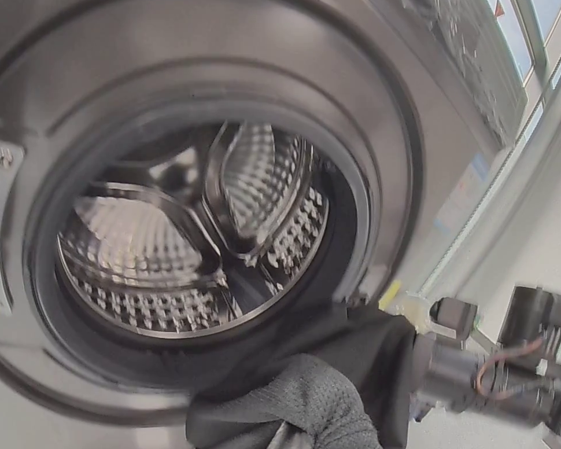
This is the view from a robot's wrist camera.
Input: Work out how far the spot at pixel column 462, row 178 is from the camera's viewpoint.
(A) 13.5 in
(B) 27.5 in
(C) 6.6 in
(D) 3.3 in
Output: (A)
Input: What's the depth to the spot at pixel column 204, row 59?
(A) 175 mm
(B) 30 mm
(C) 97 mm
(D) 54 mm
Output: (A)
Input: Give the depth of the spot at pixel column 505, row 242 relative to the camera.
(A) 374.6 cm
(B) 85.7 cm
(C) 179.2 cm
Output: (C)
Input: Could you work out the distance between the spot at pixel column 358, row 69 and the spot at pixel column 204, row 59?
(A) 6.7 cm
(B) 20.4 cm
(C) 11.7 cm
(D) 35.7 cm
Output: (C)
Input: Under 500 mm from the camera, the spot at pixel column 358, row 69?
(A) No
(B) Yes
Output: (B)
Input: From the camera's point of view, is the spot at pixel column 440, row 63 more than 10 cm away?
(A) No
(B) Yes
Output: (B)
